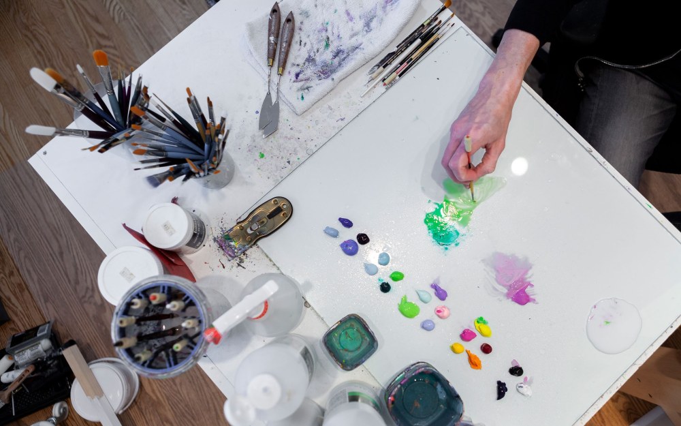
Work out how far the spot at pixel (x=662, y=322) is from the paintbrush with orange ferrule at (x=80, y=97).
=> Approximately 82.3 centimeters.
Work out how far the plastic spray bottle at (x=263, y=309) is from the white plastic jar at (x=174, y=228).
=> Approximately 17.6 centimeters.
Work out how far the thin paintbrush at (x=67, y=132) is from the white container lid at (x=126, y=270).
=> Approximately 19.7 centimeters.
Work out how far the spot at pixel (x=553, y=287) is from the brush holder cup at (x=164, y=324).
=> Approximately 52.6 centimeters.
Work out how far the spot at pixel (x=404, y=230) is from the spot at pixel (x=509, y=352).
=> Approximately 22.5 centimeters.
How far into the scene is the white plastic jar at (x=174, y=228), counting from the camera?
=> The camera is 65.2 centimeters from the white plastic jar at (x=174, y=228).
